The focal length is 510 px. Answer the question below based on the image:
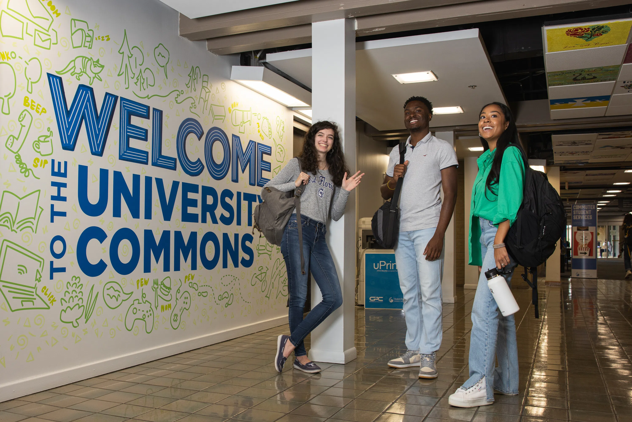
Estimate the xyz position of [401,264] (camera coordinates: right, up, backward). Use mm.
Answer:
(565, -353, -3355)

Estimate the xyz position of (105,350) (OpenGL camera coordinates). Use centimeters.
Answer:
(-139, -92, -335)

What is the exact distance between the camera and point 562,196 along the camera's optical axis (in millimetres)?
19125

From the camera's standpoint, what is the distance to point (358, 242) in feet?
24.9

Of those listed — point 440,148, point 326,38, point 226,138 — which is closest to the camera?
point 440,148

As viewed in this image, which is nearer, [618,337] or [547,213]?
[547,213]

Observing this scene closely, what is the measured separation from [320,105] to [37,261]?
2181 millimetres

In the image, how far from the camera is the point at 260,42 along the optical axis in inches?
171

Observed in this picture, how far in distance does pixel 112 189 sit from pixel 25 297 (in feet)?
2.94

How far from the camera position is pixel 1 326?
2719mm

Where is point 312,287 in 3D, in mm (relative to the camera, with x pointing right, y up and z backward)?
(-24, -565, -3715)

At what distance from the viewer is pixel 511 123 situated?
8.82 ft

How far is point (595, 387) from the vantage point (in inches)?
119

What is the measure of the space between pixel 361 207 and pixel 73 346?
5.87 meters

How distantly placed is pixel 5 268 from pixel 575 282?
1268cm

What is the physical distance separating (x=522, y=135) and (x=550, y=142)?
1.70 m

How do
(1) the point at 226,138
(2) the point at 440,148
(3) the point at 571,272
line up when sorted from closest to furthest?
(2) the point at 440,148
(1) the point at 226,138
(3) the point at 571,272

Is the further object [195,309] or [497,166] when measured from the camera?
[195,309]

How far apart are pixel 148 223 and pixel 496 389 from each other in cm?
259

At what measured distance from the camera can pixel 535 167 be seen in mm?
10297

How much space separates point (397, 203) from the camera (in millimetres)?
3322

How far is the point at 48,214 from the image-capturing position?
3.00 metres

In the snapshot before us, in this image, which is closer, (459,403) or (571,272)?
(459,403)
